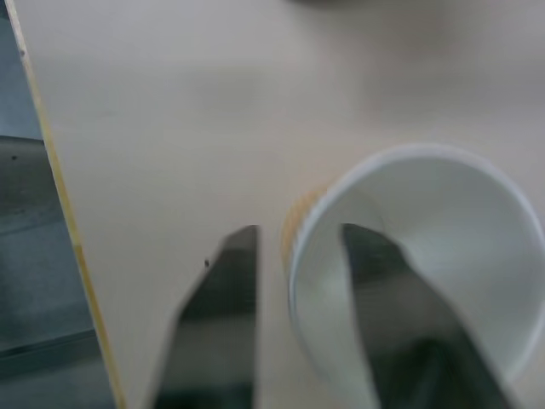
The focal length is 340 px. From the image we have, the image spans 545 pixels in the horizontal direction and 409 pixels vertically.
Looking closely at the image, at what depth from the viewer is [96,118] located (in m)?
0.154

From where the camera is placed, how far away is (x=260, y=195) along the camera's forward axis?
0.166 m

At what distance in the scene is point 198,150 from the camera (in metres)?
0.161

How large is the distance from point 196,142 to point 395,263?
11.6 cm

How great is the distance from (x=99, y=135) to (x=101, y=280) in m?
0.069

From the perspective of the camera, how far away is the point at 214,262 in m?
0.075

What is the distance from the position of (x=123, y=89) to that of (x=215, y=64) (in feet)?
0.146

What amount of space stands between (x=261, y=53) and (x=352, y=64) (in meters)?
0.045

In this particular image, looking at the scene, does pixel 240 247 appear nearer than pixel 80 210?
Yes

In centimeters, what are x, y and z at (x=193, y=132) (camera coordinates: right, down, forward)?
(-3.5, -3.5, 16.0)

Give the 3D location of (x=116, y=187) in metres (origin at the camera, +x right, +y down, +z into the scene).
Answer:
(-0.072, -0.009, 0.158)

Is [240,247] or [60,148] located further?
[60,148]

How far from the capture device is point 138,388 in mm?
168

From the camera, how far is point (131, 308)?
6.44 inches

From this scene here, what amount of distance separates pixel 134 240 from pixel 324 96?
116 millimetres

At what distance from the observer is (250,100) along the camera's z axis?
161mm

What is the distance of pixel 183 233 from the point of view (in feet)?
0.537

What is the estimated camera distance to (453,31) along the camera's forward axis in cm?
17.1

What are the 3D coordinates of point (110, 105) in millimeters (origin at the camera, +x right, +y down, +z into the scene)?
(-73, -46, 154)

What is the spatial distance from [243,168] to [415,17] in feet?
0.376

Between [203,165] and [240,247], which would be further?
[203,165]
